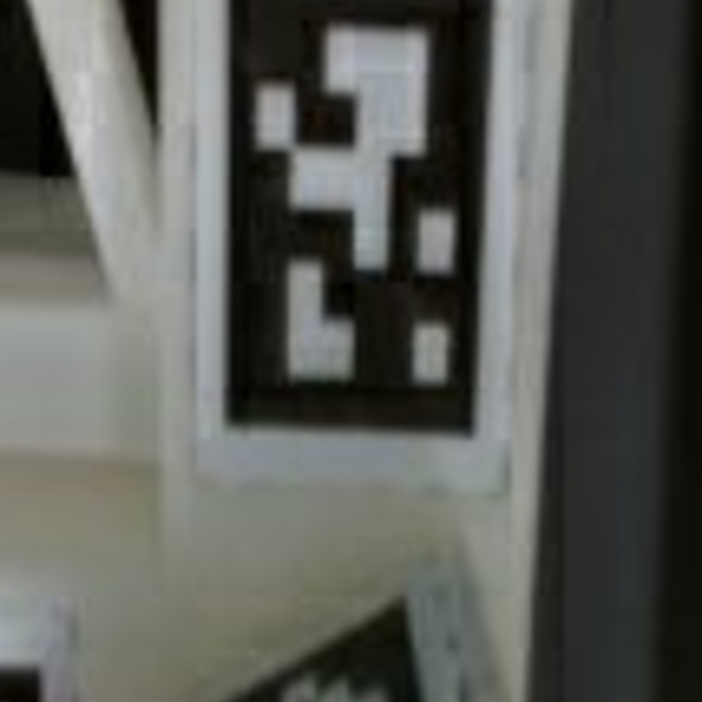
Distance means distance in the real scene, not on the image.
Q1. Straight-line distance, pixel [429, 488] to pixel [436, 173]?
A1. Straight line: 1.7 cm.

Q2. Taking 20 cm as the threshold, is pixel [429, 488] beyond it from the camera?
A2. no

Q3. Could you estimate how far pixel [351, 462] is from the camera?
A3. Estimated at 9.8 cm.

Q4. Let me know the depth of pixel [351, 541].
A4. About 9.9 cm from the camera.

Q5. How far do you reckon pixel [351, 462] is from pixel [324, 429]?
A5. Roughly 0.3 cm.

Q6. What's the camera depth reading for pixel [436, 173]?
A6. Looks like 9.5 cm.

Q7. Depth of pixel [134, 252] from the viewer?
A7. Its depth is about 10.4 cm.

